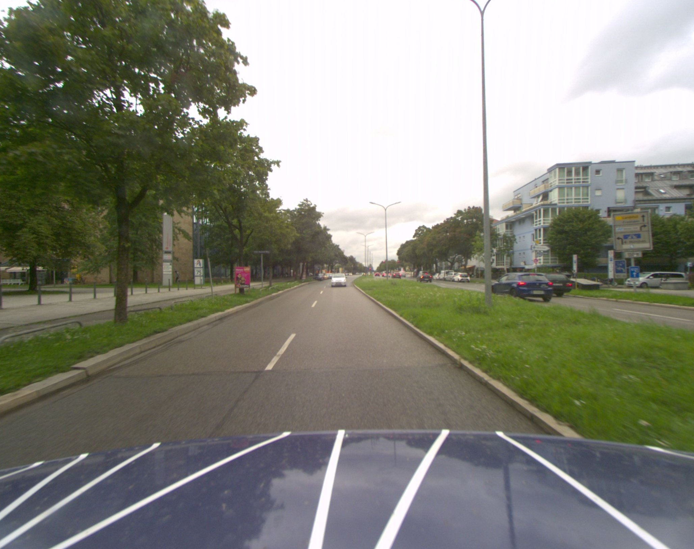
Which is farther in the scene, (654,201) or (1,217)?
(654,201)

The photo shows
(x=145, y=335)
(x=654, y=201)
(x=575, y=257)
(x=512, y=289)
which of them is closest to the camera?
(x=145, y=335)

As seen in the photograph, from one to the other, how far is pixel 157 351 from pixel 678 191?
65.1 metres

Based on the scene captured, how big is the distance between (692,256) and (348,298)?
5426cm

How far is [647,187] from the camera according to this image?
146 ft

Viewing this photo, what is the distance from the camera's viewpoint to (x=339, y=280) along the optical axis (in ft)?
108

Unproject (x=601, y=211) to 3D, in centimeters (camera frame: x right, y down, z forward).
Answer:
(3567, -879, 4388)

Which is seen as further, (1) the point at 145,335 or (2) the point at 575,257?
(2) the point at 575,257

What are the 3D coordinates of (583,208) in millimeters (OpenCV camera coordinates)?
(30125, -8365, 39967)

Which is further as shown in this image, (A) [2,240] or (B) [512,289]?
(A) [2,240]

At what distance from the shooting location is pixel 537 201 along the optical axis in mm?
48359

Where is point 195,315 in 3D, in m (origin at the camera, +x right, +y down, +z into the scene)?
(-5.41, 1.46, 10.82)

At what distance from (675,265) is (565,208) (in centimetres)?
1445

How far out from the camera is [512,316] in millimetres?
8959

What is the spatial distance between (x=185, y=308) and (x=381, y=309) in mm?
7888

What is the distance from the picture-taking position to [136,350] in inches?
259

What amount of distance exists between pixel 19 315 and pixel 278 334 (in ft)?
30.2

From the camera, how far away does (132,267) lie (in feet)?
108

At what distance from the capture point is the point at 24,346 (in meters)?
5.81

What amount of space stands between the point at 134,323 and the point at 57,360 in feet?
8.22

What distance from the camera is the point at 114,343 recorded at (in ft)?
21.6

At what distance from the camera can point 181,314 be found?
11.1 meters

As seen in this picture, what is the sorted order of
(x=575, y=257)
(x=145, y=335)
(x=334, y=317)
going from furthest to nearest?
(x=575, y=257) > (x=334, y=317) > (x=145, y=335)
